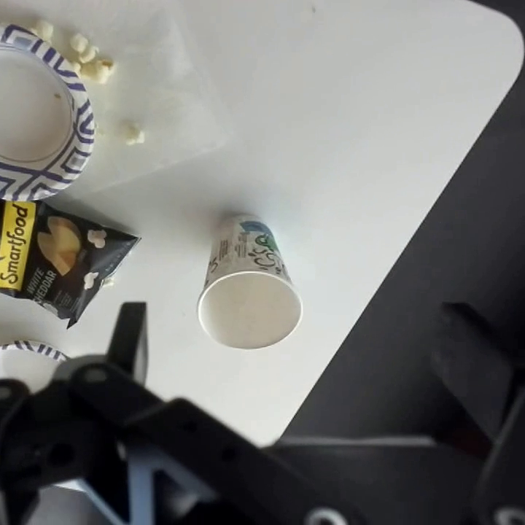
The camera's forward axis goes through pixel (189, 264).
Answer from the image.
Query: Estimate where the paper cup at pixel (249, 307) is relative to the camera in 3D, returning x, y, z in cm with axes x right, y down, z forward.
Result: (5.2, 3.7, 46.0)
